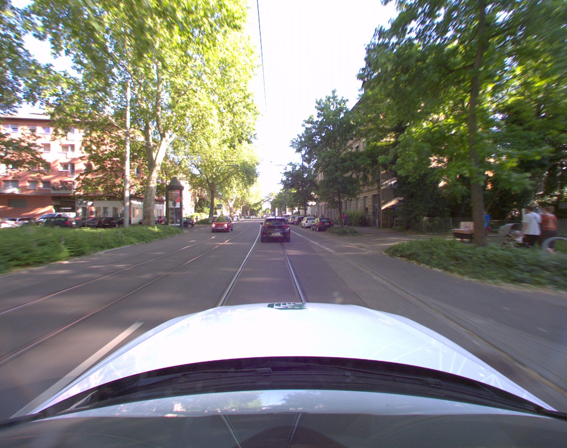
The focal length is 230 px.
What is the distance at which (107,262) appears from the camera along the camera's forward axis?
8202 millimetres

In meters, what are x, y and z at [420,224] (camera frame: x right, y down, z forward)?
(10.67, -0.02, 18.20)

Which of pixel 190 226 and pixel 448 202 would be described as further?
pixel 190 226

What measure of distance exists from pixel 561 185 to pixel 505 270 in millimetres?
23254

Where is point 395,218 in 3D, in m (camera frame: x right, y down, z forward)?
(10.59, -0.53, 22.06)

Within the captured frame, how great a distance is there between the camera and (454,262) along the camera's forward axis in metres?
6.69

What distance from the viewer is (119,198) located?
32.5 meters

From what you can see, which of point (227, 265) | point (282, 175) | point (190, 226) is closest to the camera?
point (227, 265)

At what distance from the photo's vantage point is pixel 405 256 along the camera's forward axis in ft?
27.9

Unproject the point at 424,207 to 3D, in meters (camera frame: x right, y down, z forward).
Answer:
(10.69, -1.27, 17.66)

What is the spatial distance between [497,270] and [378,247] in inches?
232

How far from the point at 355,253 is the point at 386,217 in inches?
658

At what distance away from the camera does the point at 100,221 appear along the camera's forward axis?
31226 millimetres

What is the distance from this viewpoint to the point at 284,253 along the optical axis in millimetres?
9612

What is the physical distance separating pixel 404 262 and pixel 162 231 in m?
16.5

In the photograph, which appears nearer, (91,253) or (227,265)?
(227,265)

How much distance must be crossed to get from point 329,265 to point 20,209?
164 ft

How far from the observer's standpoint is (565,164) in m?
19.0

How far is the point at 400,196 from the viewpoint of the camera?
19.8 meters

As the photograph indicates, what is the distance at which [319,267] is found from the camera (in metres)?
6.89

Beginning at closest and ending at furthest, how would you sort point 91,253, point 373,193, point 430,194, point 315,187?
point 91,253
point 430,194
point 373,193
point 315,187

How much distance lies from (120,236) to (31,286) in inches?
324

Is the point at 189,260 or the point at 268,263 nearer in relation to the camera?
the point at 268,263
